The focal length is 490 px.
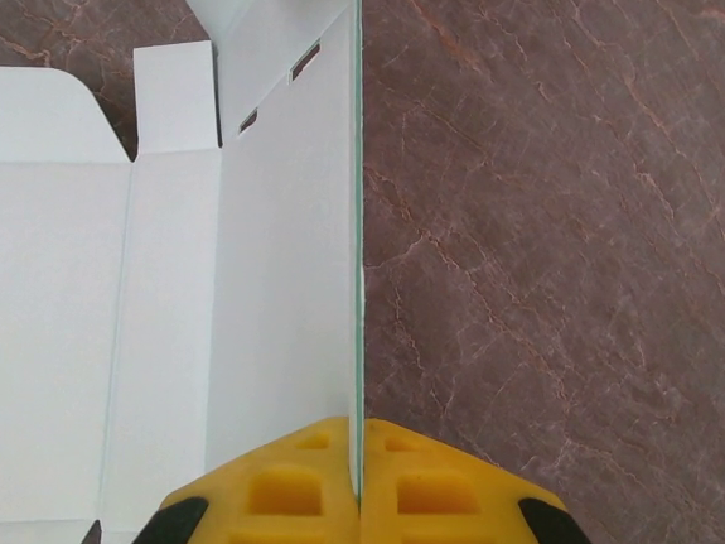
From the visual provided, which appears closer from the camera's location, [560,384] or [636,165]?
[560,384]

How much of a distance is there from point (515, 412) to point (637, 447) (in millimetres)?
89

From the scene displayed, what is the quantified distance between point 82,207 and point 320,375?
0.148 m

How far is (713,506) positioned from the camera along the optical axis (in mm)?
312

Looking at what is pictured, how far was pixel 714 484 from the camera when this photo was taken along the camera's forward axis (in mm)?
315

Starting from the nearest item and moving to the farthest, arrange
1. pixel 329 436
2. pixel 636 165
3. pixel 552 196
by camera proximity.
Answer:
pixel 329 436 < pixel 552 196 < pixel 636 165

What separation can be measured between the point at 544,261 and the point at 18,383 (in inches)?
10.60

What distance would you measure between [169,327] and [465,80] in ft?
0.721

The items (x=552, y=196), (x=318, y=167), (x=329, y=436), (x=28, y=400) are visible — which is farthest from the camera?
(x=552, y=196)

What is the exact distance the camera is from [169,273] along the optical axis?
0.200 meters

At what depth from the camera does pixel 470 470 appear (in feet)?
0.236

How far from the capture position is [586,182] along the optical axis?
12.31 inches

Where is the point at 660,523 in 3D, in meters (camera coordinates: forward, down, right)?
(0.299, 0.152, 0.180)

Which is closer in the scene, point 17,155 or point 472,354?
point 17,155

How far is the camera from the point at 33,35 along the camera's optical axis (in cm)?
22.7

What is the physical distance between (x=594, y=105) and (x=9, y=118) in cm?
32.7

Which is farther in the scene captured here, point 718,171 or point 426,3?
point 718,171

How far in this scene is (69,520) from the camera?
181 mm

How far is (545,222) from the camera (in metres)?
0.300

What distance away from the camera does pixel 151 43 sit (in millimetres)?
244

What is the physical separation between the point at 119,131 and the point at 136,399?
12.8 centimetres

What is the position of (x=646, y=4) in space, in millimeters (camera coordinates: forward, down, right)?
(348, -193, 205)

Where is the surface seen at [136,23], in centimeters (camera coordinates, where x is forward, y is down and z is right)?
(24.2, -12.5, -11.3)
